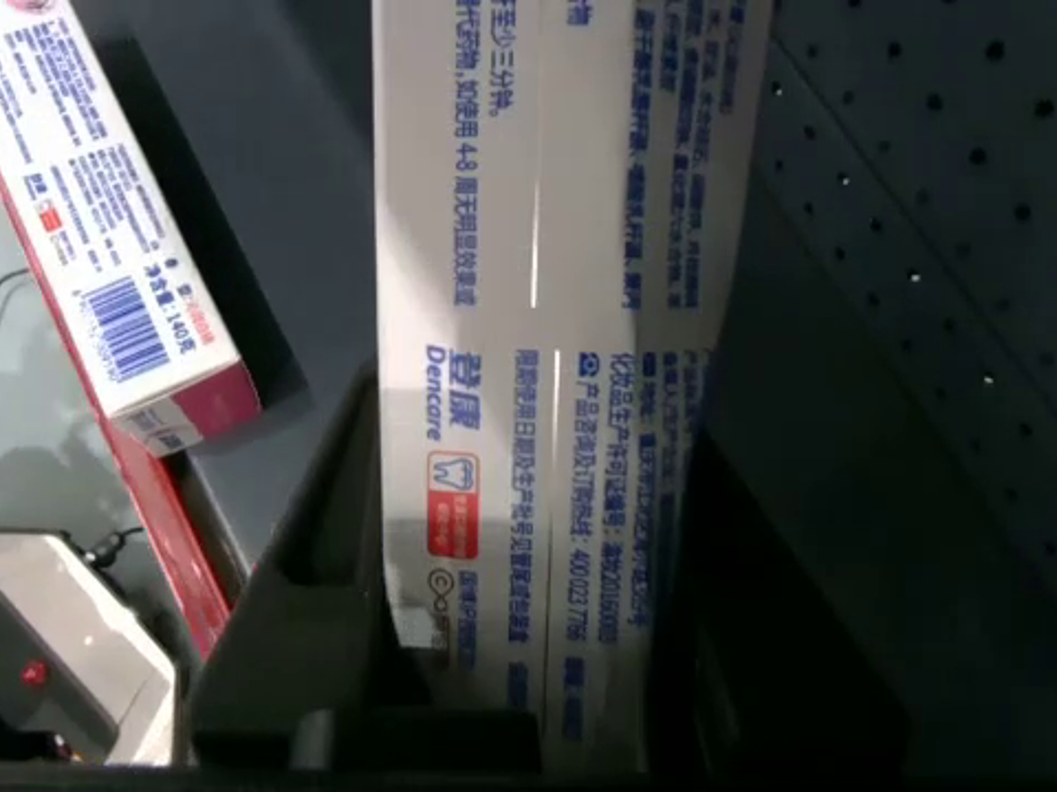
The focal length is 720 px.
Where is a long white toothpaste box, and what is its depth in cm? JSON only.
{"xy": [166, 375], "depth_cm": 22.2}
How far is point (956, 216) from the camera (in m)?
0.27
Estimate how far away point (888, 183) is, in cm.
28.6
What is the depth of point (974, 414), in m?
0.30
